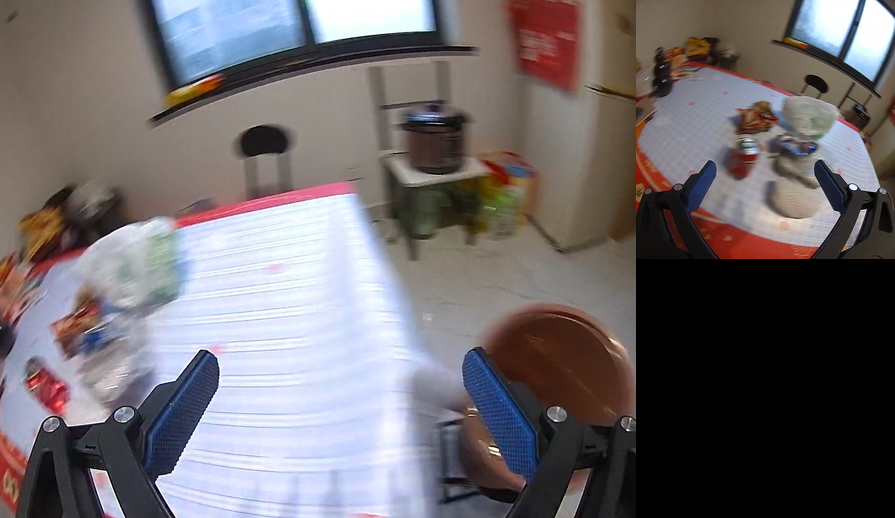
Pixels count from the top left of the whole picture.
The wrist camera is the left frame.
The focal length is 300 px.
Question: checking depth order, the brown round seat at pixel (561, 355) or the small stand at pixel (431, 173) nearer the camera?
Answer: brown round seat

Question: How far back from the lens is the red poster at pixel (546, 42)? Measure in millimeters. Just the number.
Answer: 764

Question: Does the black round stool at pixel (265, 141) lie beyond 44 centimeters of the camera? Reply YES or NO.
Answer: YES

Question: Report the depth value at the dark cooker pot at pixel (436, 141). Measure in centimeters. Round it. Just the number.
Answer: 102

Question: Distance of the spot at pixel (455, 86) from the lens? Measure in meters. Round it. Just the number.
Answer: 1.21

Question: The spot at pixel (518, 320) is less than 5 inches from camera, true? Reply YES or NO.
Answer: NO

